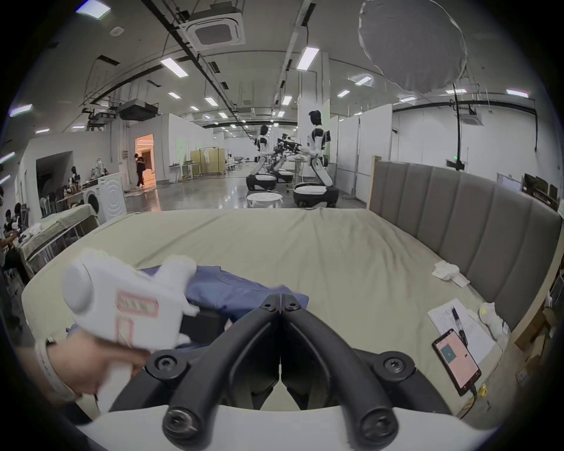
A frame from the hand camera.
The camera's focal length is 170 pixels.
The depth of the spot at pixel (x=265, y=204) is 51.0 in.
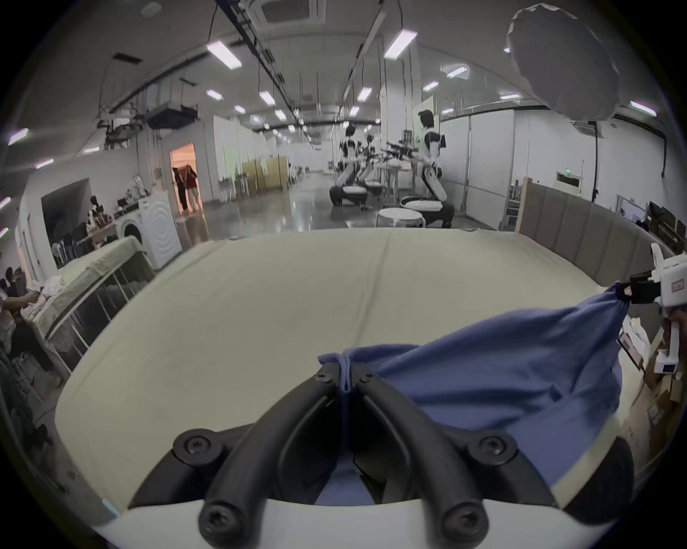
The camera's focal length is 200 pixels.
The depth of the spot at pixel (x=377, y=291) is 20.4 in.
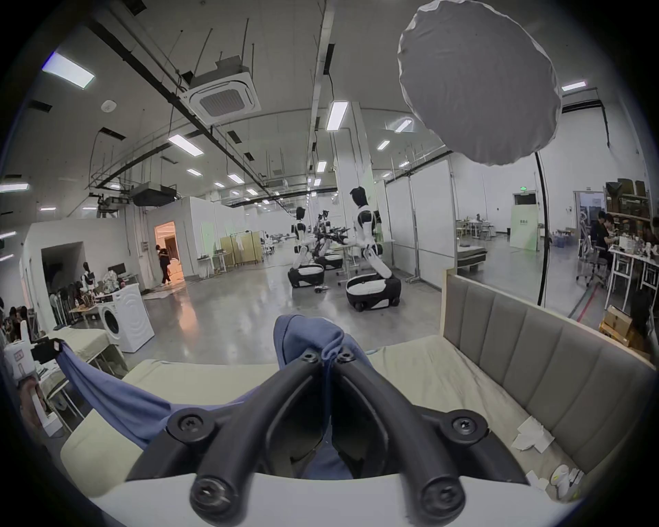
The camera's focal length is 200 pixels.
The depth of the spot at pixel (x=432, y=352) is 32.3 in.
